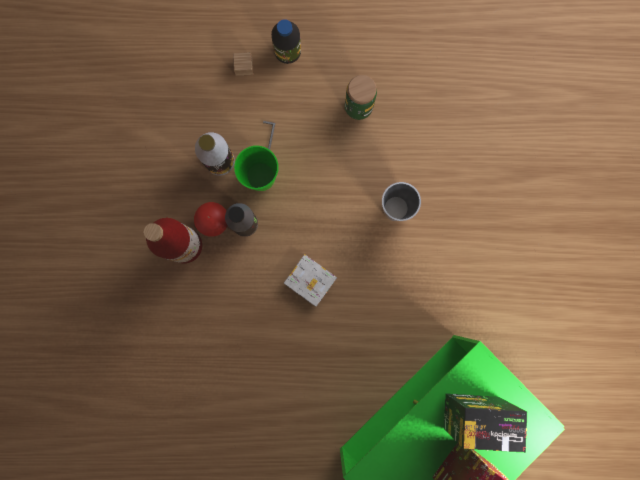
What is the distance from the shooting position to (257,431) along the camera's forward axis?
1.547m

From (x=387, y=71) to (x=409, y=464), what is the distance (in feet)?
2.686

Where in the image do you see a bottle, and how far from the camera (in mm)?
(241, 219), 1416 mm

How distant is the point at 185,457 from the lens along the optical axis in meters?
1.542

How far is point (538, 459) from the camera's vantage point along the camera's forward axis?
5.054 feet

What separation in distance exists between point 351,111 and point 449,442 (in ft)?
2.258

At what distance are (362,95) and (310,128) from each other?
0.569 feet

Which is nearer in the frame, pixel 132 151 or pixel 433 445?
pixel 433 445

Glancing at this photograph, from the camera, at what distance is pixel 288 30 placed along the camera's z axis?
147.6cm

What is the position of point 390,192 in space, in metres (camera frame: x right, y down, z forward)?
(0.144, -0.097, 1.527)

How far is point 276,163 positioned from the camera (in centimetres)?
148.6

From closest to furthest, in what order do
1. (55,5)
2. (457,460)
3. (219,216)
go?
(457,460) → (219,216) → (55,5)

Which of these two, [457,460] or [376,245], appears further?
[376,245]

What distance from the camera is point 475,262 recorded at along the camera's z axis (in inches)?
62.03

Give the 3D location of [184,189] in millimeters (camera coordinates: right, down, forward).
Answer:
(-289, -108, 1590)

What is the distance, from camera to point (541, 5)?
5.325 ft

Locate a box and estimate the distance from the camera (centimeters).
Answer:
(485, 423), 111.6 centimeters

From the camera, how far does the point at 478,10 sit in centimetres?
162.2

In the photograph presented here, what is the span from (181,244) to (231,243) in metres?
0.209
